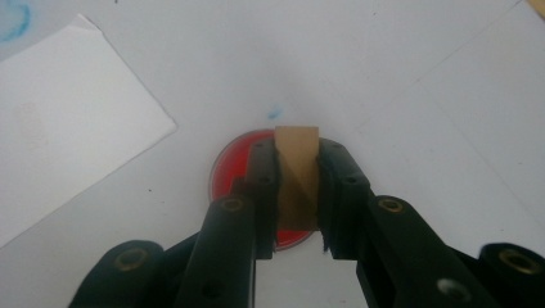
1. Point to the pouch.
I can't tell, because I don't see any pouch.
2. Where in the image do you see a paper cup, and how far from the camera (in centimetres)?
I don't see a paper cup.
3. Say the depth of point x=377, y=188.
about 20.8 centimeters
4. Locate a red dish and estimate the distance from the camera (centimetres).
x=228, y=168, 18.1 centimeters
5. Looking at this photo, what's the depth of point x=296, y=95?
about 21.3 centimeters
